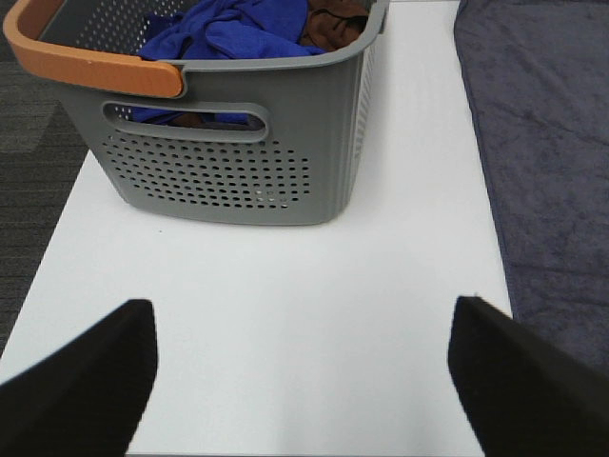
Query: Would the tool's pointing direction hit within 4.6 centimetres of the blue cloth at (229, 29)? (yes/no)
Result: No.
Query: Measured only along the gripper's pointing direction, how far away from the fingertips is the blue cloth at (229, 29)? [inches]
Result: 17.0 inches.
